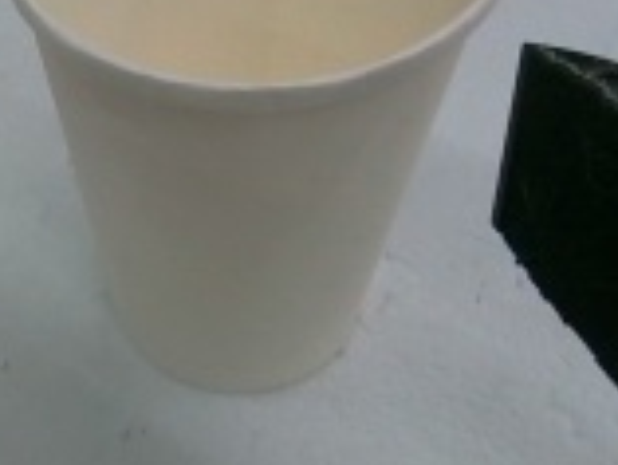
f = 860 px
Give the depth of the single paper cup at pixel 253,96 relative to the camera.
=> About 10.1 cm.
Please report the distance between the lens and the surface at 88,135.
=> About 12.0 cm.
Is it the surface at 13,175 or the surface at 210,336 that's farther from the camera?
=> The surface at 13,175.
Where along the depth axis is the surface at 580,455, counting from the camera?
=> About 17.6 cm.
Find the real distance, not the image one, between the surface at 222,269 and the single paper cup at pixel 253,96.
=> About 4.2 cm.
Is the surface at 222,269 nearer than 6 cm to the camera or not? True or false?
=> False.
What's the range from the camera to the surface at 37,92?
=> About 22.3 cm.
